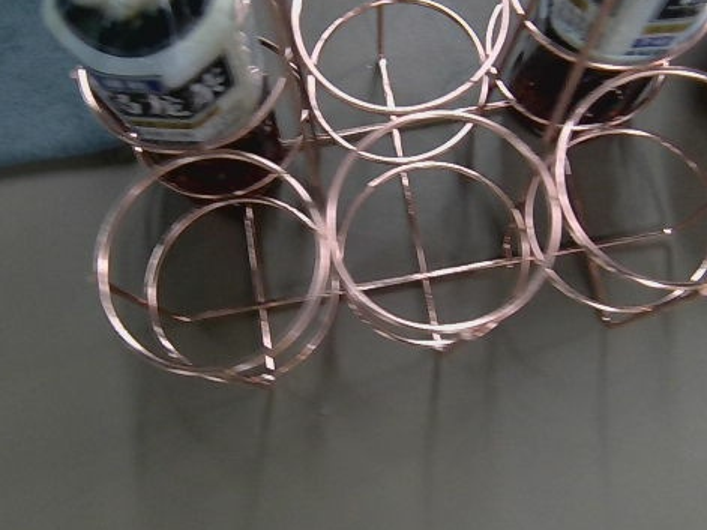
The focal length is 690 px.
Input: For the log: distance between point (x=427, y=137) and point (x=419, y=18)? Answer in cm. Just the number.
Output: 7.2
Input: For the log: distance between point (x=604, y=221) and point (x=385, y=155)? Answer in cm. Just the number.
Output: 12.4
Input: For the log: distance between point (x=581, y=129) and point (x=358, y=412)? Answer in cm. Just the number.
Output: 17.8
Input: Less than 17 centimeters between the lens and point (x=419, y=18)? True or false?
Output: false
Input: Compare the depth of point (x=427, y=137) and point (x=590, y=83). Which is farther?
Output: point (x=427, y=137)
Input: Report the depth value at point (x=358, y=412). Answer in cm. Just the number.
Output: 36.0
